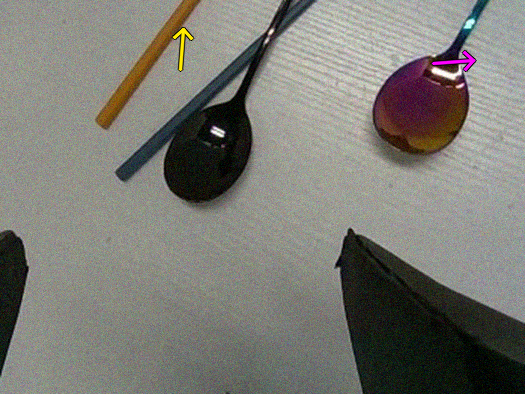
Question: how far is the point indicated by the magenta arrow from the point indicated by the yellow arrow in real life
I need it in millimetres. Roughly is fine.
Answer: about 143 millimetres

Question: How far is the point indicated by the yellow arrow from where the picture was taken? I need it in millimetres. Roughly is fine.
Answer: about 304 millimetres

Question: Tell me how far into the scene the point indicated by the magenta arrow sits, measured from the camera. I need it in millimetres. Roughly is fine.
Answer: about 281 millimetres

